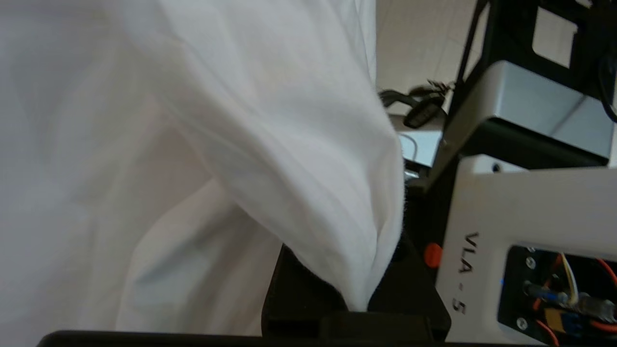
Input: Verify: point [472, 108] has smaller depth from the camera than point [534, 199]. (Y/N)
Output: N
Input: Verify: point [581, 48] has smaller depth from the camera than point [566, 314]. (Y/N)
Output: N
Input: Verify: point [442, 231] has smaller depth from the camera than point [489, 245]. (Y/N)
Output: N
